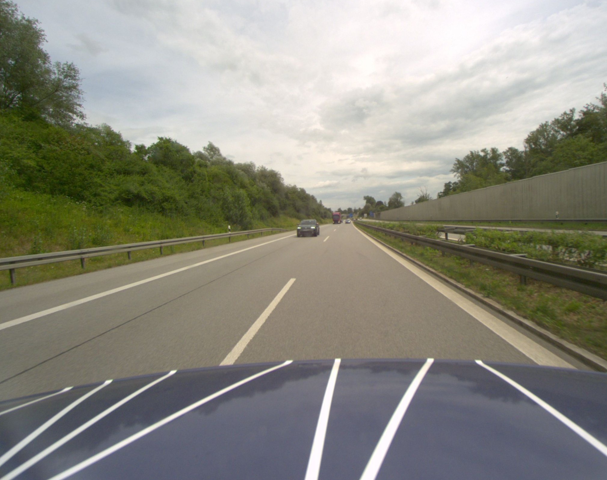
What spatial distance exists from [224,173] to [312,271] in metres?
37.6

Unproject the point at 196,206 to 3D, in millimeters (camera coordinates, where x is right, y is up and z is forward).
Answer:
(-10633, 3508, 29457)

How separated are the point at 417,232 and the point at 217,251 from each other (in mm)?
10969

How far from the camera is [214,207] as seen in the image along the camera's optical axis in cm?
3134

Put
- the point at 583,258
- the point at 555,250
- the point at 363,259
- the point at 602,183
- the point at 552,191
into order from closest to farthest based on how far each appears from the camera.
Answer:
the point at 583,258 → the point at 555,250 → the point at 363,259 → the point at 602,183 → the point at 552,191

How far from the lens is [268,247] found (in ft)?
56.3

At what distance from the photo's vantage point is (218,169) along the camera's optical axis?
45.7 metres

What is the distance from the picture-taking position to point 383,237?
760 inches

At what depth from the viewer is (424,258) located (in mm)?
9182

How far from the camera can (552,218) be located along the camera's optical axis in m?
21.1

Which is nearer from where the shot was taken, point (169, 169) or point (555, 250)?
point (555, 250)

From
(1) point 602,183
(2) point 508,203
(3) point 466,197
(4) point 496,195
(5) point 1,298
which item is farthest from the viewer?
(3) point 466,197

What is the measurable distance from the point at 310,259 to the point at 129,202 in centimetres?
2073

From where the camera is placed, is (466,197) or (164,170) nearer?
(164,170)

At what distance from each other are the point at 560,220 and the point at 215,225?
3124cm

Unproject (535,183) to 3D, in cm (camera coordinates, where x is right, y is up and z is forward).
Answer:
(2166, 524, 2270)

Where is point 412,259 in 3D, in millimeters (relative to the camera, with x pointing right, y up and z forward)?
(3934, -693, 9402)

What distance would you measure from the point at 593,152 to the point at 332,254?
28.2 m

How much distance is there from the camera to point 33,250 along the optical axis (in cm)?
1299

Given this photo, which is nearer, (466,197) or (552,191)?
(552,191)

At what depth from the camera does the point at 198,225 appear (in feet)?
88.5

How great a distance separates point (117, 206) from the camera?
21130 mm

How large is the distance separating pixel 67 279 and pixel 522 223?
30.3 meters
